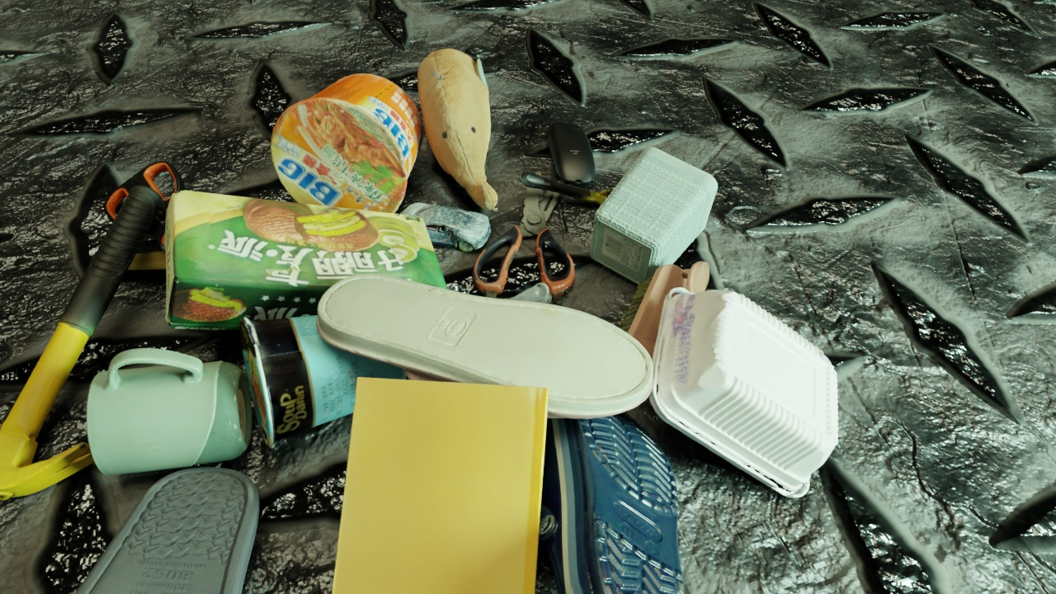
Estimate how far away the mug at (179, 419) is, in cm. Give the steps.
Endpoints: (86, 410), (251, 410)
True size ≈ 13.1 cm
Apparent size = 251 − 86 = 165 px
Focal length ≈ 760 px
Depth = focal length × true size ÷ apparent size = 760 × 13.1 ÷ 165 = 60.3 cm
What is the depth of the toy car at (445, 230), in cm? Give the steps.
Endpoints: (401, 213), (491, 232)
True size ≈ 10.0 cm
Apparent size = √((491 − 401)² + (232 − 213)²) = 92 px
Depth = focal length × true size ÷ apparent size = 760 × 10.0 ÷ 92 = 82.6 cm
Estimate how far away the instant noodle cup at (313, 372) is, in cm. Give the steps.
Endpoints: (248, 377), (404, 377)
True size ≈ 13.4 cm
Apparent size = 404 − 248 = 156 px
Depth = focal length × true size ÷ apparent size = 760 × 13.4 ÷ 156 = 65.3 cm
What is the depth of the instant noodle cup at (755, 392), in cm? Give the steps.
Endpoints: (658, 329), (837, 444)
True size ≈ 17.7 cm
Apparent size = √((837 − 658)² + (444 − 329)²) = 213 px
Depth = focal length × true size ÷ apparent size = 760 × 17.7 ÷ 213 = 63.2 cm
